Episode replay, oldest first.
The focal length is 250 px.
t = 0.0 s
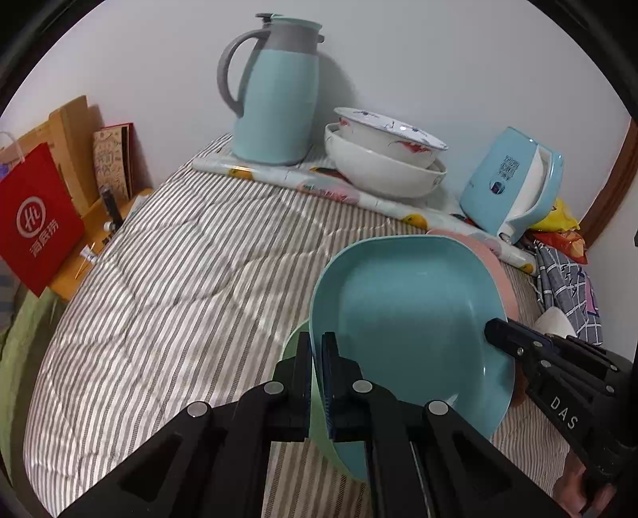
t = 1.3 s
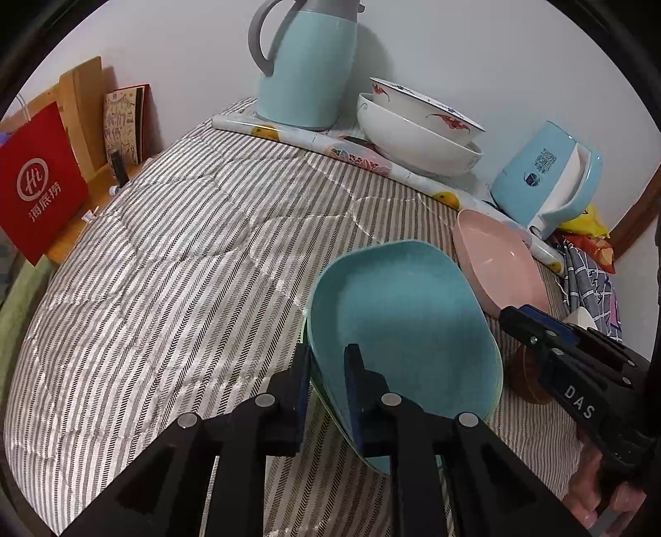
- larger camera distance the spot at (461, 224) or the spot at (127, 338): the spot at (461, 224)
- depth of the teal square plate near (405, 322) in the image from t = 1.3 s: 0.153 meters
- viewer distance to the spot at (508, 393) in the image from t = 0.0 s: 0.112 meters
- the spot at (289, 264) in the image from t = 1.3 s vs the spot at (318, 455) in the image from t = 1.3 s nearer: the spot at (318, 455) in the image from t = 1.3 s
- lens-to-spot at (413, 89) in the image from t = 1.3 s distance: 0.323 meters
